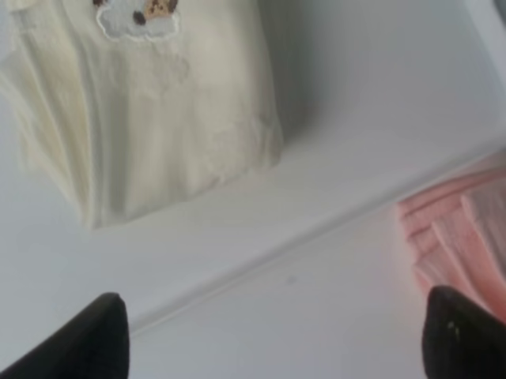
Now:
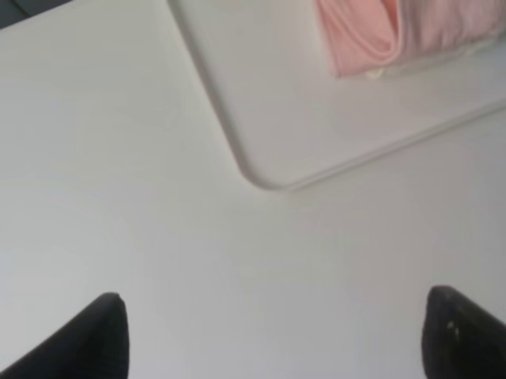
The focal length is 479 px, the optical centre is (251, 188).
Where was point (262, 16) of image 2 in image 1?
out of view
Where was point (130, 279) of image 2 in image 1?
out of view
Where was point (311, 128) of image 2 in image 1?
[23, 296]
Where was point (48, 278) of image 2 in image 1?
out of view
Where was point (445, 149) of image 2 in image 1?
[220, 310]
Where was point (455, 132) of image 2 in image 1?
[233, 283]
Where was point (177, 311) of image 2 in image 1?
out of view
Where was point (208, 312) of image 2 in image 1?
out of view
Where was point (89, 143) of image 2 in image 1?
out of view
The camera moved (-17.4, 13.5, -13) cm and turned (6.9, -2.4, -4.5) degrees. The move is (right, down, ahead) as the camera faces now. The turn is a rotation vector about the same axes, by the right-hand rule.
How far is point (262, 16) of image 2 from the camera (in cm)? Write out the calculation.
Match in image 1: out of view, so can't triangulate
Depth by eye ~ 41.3 cm
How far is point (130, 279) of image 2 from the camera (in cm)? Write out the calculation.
Match in image 1: out of view, so can't triangulate
Depth by eye ~ 39.3 cm
